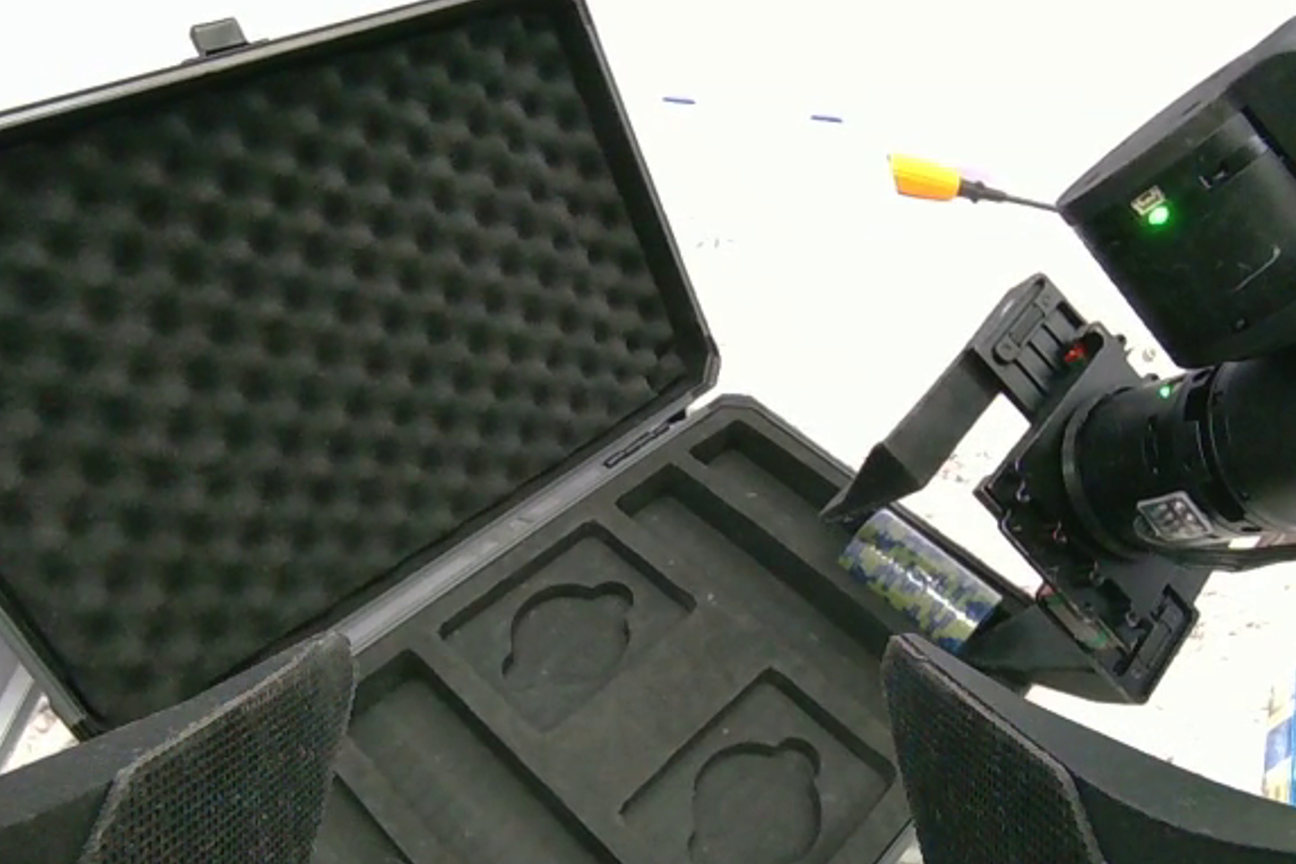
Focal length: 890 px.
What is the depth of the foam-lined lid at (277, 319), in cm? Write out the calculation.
Physical size ~ 20.6 cm
Opposite edges: (183, 68), (379, 589)
Size in pixels = sqrt((379 - 183)**2 + (589 - 68)**2) = 557 px
Distance = focal length * physical size / size in pixels = 890 * 20.6 / 557 = 32.9 cm
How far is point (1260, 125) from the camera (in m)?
0.205
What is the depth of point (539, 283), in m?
0.423
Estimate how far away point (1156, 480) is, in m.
0.278
